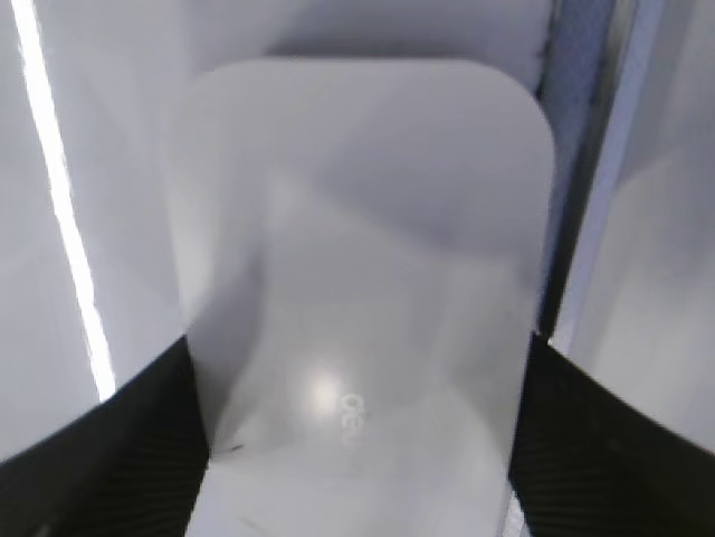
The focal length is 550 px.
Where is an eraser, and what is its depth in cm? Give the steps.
Position in the image: (358, 245)
Edges: (181, 297), (537, 297)
Apparent size = 537 − 181 = 356 px
True size ≈ 6.1 cm
Depth = focal length × true size / apparent size = 550 × 6.1 / 356 = 9.4 cm
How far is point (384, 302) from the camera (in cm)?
9.3
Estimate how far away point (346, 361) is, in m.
0.099
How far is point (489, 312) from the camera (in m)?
0.093
